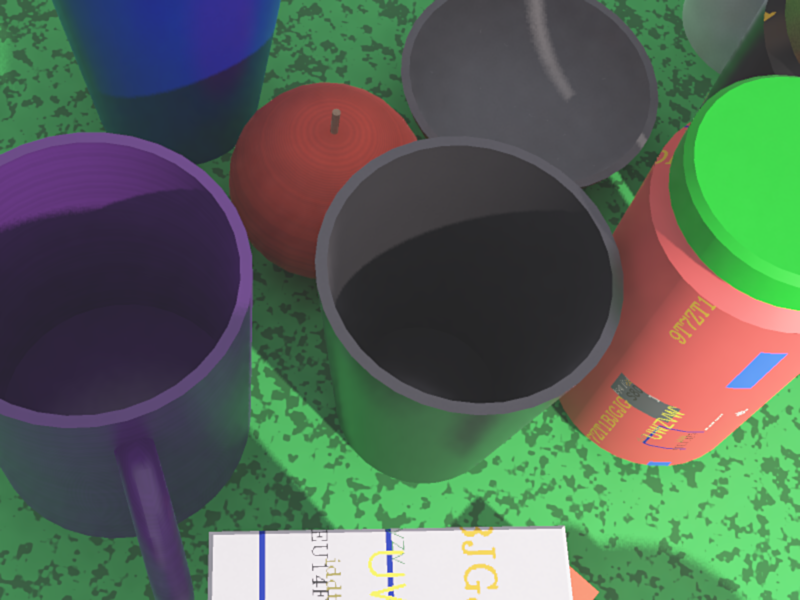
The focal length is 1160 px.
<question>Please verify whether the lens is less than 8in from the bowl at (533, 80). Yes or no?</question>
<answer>No</answer>
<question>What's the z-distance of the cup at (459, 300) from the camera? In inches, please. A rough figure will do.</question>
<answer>15in</answer>
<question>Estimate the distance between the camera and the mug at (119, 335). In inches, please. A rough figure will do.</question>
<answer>15in</answer>
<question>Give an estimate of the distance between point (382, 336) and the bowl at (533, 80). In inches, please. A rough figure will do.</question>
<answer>5in</answer>
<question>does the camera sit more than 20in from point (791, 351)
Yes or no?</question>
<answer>No</answer>
